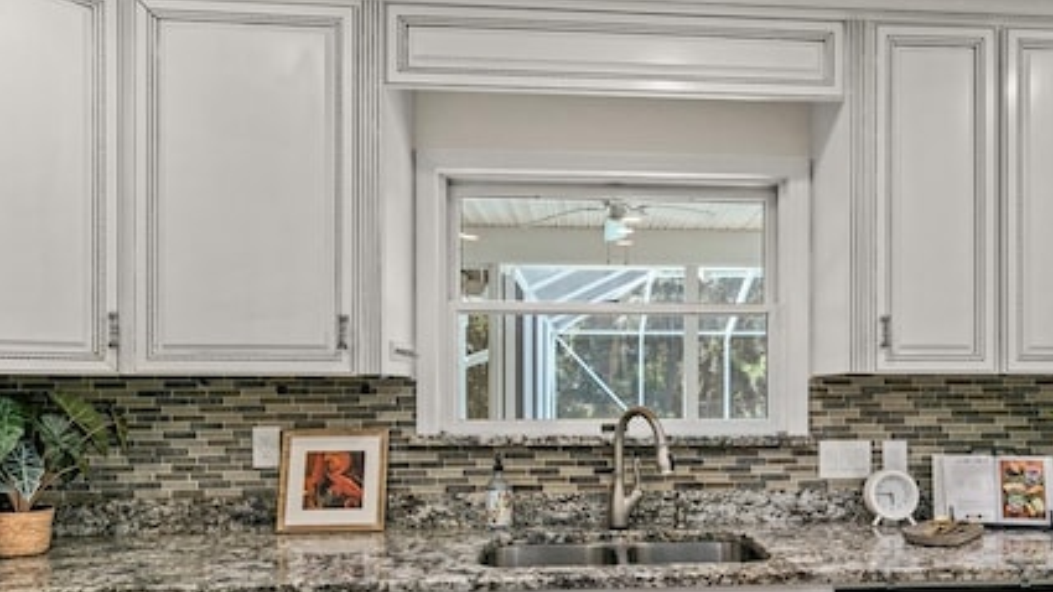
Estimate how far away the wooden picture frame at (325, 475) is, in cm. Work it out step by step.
Opposite edges: (278, 481), (387, 481)
Actual span ~ 30.4 cm
Apparent span = 387 - 278 = 109 px
Focal length ~ 950 px
Distance from the camera = focal length * actual span / apparent span = 950 * 30.4 / 109 = 265.0 cm
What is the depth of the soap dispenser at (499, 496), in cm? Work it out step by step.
Opposite edges: (499, 455), (499, 528)
Actual span ~ 20.7 cm
Apparent span = 528 - 455 = 73 px
Distance from the camera = focal length * actual span / apparent span = 950 * 20.7 / 73 = 269.4 cm
